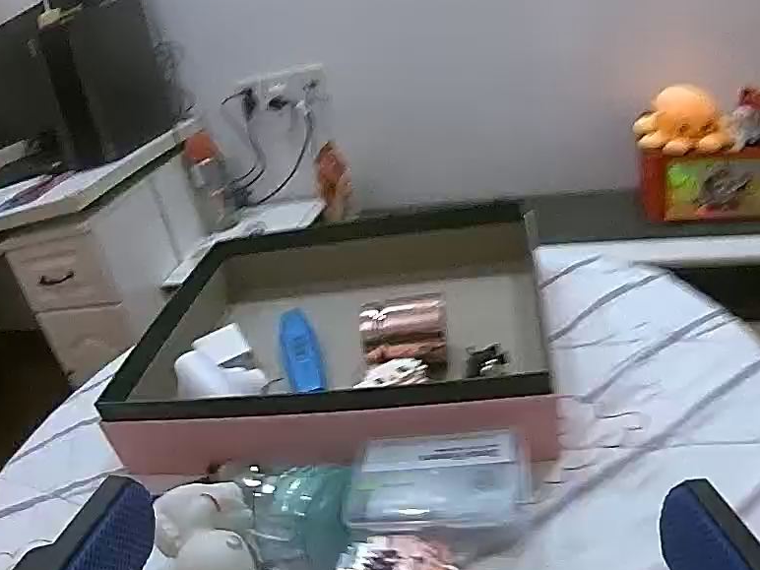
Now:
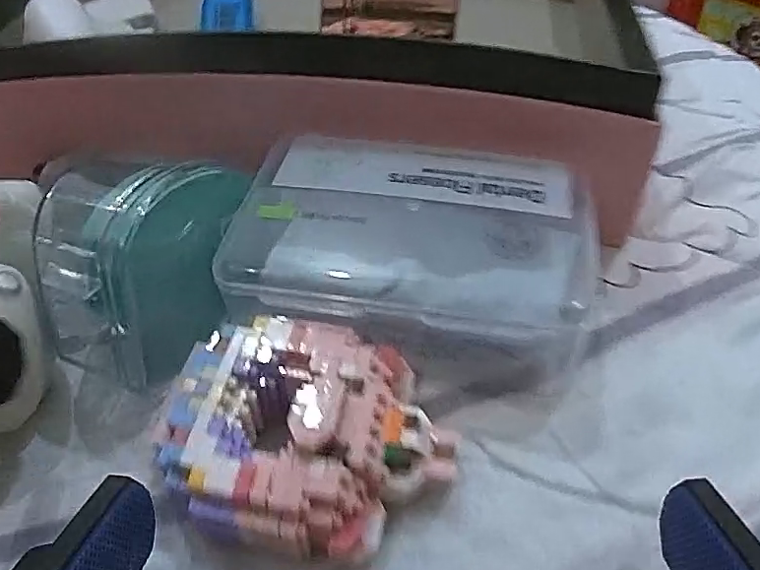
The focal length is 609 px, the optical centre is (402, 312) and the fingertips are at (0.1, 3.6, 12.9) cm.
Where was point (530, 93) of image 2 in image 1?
[485, 397]
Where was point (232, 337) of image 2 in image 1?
[358, 548]
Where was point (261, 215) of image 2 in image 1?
[360, 489]
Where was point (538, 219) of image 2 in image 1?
[496, 464]
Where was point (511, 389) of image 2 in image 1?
[498, 549]
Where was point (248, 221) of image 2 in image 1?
[354, 492]
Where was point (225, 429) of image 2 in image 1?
out of view
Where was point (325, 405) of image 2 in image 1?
out of view
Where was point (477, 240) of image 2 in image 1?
[467, 482]
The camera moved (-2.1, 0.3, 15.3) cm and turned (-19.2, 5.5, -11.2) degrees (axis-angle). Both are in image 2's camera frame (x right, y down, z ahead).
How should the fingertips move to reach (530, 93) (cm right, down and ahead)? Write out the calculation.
Same point in image 1: (485, 397)
Lens distortion: too large to triangulate
Depth by eye ≈ 15.2 cm
Right of the camera ≈ 3.4 cm
Down from the camera ≈ -5.9 cm
Offset = (right, down, depth) - fingertips = (3.4, -5.9, 15.2) - (0.1, 3.6, 12.9) = (3.3, -9.5, 2.3) cm
Between the fingers? no
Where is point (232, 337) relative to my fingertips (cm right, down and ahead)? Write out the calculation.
Same point in image 1: (358, 548)
Lens distortion: too large to triangulate
Depth by eye ≈ 13.1 cm
Right of the camera = (x - centre x) · depth / focal length = (232 - 402) · 13.1 / 609 = -3.7 cm
Down from the camera = (y - centre y) · depth / focal length = (337 - 312) · 13.1 / 609 = 0.5 cm
Offset = (right, down, depth) - fingertips = (-3.7, 0.5, 13.1) - (0.1, 3.6, 12.9) = (-3.8, -3.1, 0.2) cm
Between the fingers? no
